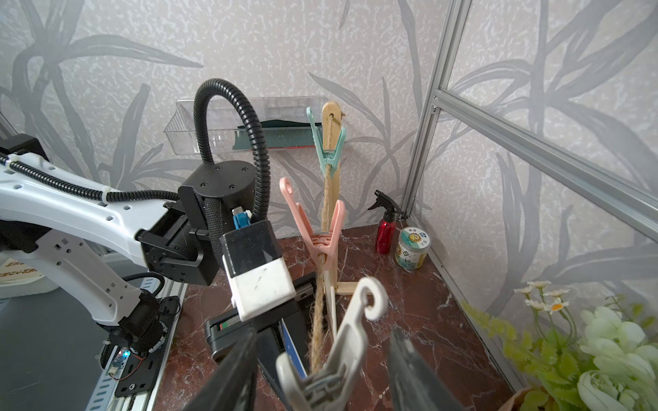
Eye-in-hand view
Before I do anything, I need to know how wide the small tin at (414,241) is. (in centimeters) The small tin at (414,241): about 7.9 centimeters.
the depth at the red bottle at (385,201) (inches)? The camera is 24.9 inches from the red bottle at (385,201).
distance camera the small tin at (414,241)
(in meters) I'd estimate 0.635 meters.
